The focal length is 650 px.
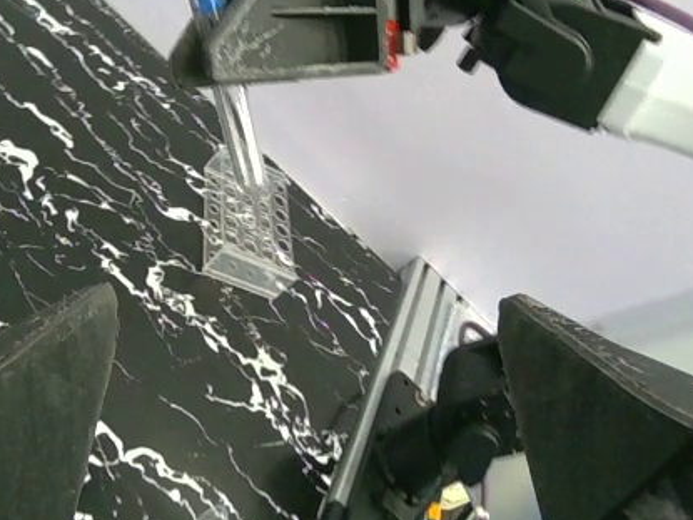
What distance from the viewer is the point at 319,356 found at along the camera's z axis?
59.2 centimetres

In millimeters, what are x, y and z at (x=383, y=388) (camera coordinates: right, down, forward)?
(34, 121, 625)

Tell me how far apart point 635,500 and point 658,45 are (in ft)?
0.953

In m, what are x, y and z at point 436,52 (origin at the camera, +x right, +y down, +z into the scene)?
(0.097, -0.223, 0.695)

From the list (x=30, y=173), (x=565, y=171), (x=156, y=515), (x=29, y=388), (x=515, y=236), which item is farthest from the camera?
(x=515, y=236)

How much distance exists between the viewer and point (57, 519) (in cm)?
11.5

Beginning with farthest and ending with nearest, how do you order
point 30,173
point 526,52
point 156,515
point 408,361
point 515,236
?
point 515,236 > point 408,361 > point 30,173 > point 156,515 > point 526,52

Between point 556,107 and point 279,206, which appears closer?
point 556,107

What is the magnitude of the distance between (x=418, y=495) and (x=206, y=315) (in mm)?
225

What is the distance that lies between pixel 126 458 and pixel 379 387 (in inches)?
10.78

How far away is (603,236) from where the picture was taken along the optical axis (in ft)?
2.496

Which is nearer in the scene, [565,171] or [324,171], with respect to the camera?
[565,171]

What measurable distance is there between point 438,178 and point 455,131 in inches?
2.41

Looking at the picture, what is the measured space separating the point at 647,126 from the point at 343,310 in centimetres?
37.3

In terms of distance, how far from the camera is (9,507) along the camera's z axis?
9.6 cm

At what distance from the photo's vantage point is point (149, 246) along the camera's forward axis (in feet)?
1.720

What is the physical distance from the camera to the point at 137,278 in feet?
1.630

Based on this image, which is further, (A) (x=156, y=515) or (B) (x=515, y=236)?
(B) (x=515, y=236)

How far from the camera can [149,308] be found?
1.601 feet

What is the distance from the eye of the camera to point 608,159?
713 mm

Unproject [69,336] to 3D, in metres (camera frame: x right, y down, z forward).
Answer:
(-0.051, 0.014, 0.118)

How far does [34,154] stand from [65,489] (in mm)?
440

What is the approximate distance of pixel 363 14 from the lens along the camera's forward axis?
255 millimetres
